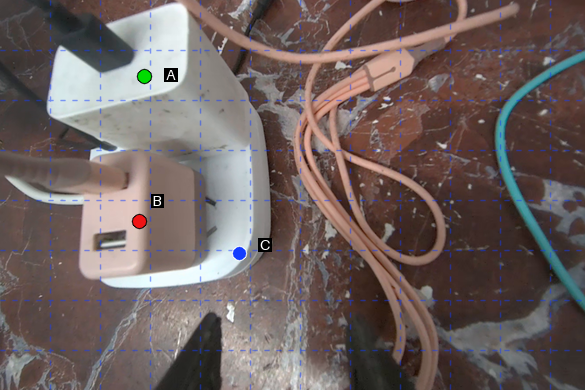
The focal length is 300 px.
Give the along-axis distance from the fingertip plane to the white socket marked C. 1.6 in
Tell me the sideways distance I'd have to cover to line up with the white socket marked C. left 0.7 in
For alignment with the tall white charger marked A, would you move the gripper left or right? left
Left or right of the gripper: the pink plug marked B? left
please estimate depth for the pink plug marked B 3.8 in
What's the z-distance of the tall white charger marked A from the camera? 3.7 in
